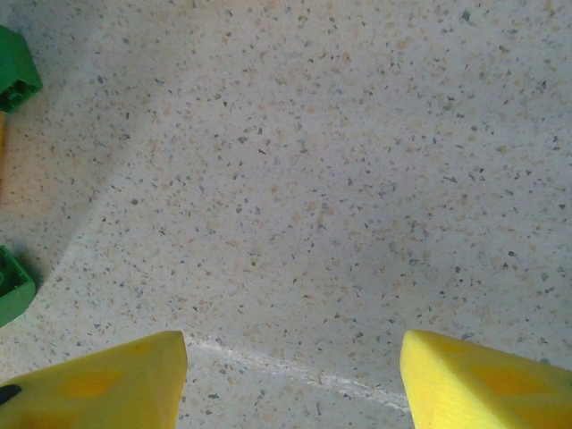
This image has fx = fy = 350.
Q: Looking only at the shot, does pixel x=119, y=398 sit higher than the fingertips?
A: No.
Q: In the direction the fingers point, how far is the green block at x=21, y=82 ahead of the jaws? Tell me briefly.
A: 15.5 cm more.
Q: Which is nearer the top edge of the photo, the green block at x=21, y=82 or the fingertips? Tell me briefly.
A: The green block at x=21, y=82 is nearer the top of the photo than the fingertips.
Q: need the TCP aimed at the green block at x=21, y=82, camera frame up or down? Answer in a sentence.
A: Shift up.
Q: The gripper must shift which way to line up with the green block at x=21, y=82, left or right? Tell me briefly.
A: left
